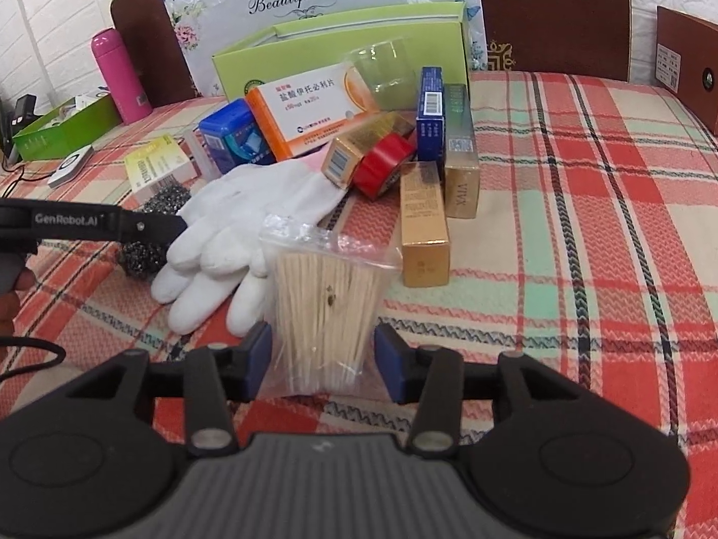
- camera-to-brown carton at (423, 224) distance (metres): 0.188
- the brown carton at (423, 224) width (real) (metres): 0.024
